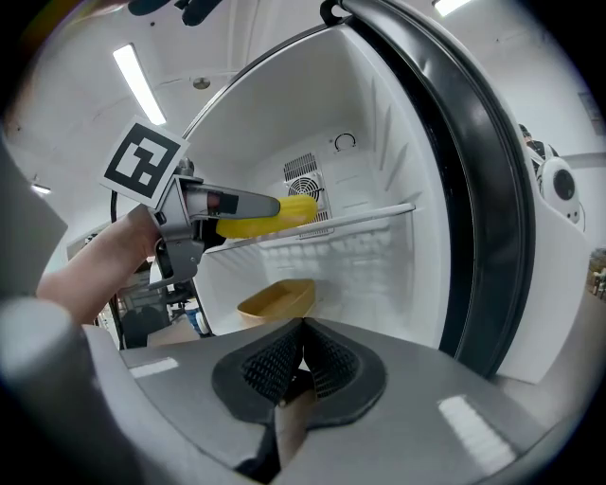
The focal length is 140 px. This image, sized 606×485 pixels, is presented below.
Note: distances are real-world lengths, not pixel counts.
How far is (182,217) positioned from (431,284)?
0.729 ft

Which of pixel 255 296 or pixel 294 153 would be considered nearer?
pixel 255 296

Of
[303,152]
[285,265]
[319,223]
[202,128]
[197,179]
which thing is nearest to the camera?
[197,179]

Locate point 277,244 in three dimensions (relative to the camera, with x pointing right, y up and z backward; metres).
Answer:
(-0.072, -0.005, -0.403)

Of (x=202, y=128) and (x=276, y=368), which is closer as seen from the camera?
(x=276, y=368)

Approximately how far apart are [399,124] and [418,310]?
18.2cm

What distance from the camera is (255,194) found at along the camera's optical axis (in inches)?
5.96

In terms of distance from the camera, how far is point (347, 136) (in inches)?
10.79

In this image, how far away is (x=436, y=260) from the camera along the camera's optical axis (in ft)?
0.28

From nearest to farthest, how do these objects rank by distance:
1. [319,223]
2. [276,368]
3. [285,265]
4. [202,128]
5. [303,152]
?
[276,368] → [319,223] → [202,128] → [303,152] → [285,265]

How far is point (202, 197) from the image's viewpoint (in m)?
0.12

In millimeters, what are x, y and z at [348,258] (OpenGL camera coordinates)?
(104, -34, -316)

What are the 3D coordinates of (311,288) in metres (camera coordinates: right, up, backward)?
(0.017, -0.097, -0.298)

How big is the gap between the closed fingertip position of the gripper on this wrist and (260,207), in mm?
118

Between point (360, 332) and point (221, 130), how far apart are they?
378 millimetres

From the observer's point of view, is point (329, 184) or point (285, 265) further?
point (285, 265)

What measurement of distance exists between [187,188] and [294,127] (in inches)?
10.92

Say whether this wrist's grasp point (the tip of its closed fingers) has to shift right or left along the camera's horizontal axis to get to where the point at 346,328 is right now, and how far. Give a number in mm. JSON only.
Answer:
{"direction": "right", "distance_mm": 37}

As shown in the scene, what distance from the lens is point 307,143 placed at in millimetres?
317

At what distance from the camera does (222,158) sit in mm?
311

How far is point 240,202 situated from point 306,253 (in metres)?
0.25

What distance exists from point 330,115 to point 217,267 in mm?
418

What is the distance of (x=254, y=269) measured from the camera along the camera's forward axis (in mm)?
394

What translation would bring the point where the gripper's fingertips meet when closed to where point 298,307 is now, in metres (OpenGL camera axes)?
(-0.002, -0.068, -0.149)

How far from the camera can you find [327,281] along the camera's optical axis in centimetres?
34.7

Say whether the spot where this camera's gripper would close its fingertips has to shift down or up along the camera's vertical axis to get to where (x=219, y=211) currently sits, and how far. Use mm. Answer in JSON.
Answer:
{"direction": "up", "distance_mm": 85}

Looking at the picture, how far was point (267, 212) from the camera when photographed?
0.562ft
